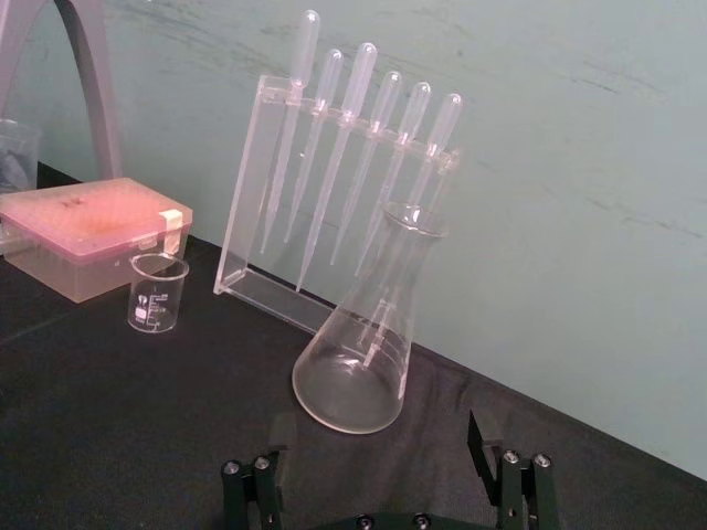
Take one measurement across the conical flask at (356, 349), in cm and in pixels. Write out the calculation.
Real span: about 16.0 cm
Opposite edges: (336, 430), (394, 203)
Span in pixels = sqrt((394 - 336)^2 + (430 - 203)^2) = 234 px
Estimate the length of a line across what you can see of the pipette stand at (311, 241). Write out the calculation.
Real span: about 18.3 cm
Opposite edges: (282, 318), (360, 117)
Span in pixels = sqrt((360 - 282)^2 + (318 - 117)^2) = 216 px
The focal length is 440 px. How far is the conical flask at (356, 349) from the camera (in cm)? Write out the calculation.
Distance from the camera = focal length * real span / span in pixels = 440 * 16.0 / 234 = 30.1 cm
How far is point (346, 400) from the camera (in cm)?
31.7
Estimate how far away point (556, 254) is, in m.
0.591
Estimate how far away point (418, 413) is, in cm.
33.9
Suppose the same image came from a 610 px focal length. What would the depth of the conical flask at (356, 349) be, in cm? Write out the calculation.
Distance from the camera = focal length * real span / span in pixels = 610 * 16.0 / 234 = 41.7 cm
